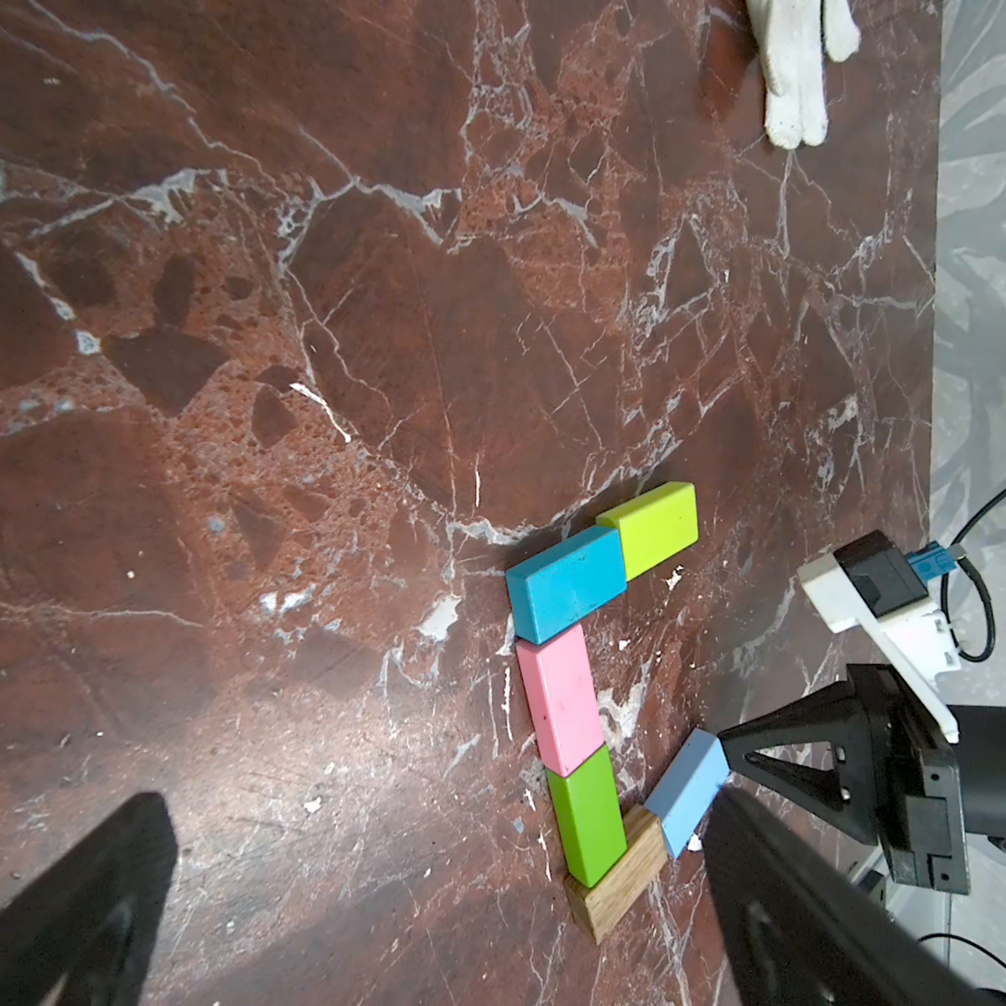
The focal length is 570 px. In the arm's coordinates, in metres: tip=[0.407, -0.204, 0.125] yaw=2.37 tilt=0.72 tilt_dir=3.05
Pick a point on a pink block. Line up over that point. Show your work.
Pink block: pixel (557, 676)
Going straight down, the gripper lands at: (250, 651)
Error right in the picture: about 0.128 m
Error up in the picture: about -0.029 m
Picture right, in the arm's axes = (cos(yaw), sin(yaw)) = (cos(2.37), sin(2.37)) = (-0.717, 0.697)
Picture up, in the arm's axes = (-sin(yaw), cos(yaw)) = (-0.697, -0.717)
Move = error right * picture right + error up * picture up = 0.128 * (-0.717, 0.697) + (-0.029) * (-0.697, -0.717) = (-0.072, 0.110) m
Target = tip + move = (0.407, -0.204) + (-0.072, 0.110) = (0.335, -0.094) m
Distance to move = sqrt((-0.072)^2 + 0.110^2) = 0.131 m
Lined up before moving (within 0.02 m)? 0.131 >= 0.02, so no
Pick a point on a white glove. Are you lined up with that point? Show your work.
White glove: pixel (797, 131)
Going straight down, the gripper lands at: (250, 651)
Error right in the picture: about 0.327 m
Error up in the picture: about 0.250 m
Picture right, in the arm's axes = (cos(yaw), sin(yaw)) = (cos(2.37), sin(2.37)) = (-0.717, 0.697)
Picture up, in the arm's axes = (-sin(yaw), cos(yaw)) = (-0.697, -0.717)
Move = error right * picture right + error up * picture up = 0.327 * (-0.717, 0.697) + 0.250 * (-0.697, -0.717) = (-0.409, 0.049) m
Target = tip + move = (0.407, -0.204) + (-0.409, 0.049) = (-0.002, -0.155) m
Distance to move = sqrt((-0.409)^2 + 0.049^2) = 0.412 m
Lined up (within 0.02 m)? 0.412 >= 0.02, so no
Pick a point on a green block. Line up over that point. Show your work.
Green block: pixel (585, 790)
Going straight down, the gripper lands at: (250, 651)
Error right in the picture: about 0.149 m
Error up in the picture: about -0.084 m
Picture right, in the arm's axes = (cos(yaw), sin(yaw)) = (cos(2.37), sin(2.37)) = (-0.717, 0.697)
Picture up, in the arm's axes = (-sin(yaw), cos(yaw)) = (-0.697, -0.717)
Move = error right * picture right + error up * picture up = 0.149 * (-0.717, 0.697) + (-0.084) * (-0.697, -0.717) = (-0.048, 0.164) m
Target = tip + move = (0.407, -0.204) + (-0.048, 0.164) = (0.359, -0.040) m
Distance to move = sqrt((-0.048)^2 + 0.164^2) = 0.171 m
Lined up before moving (within 0.02 m)? 0.171 >= 0.02, so no
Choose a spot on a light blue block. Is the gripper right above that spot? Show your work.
Light blue block: pixel (568, 581)
Going straight down, the gripper lands at: (250, 651)
Error right in the picture: about 0.134 m
Error up in the picture: about 0.010 m
Picture right, in the arm's axes = (cos(yaw), sin(yaw)) = (cos(2.37), sin(2.37)) = (-0.717, 0.697)
Picture up, in the arm's axes = (-sin(yaw), cos(yaw)) = (-0.697, -0.717)
Move = error right * picture right + error up * picture up = 0.134 * (-0.717, 0.697) + 0.010 * (-0.697, -0.717) = (-0.103, 0.086) m
Target = tip + move = (0.407, -0.204) + (-0.103, 0.086) = (0.304, -0.118) m
Distance to move = sqrt((-0.103)^2 + 0.086^2) = 0.134 m
Lined up (within 0.02 m)? 0.134 >= 0.02, so no
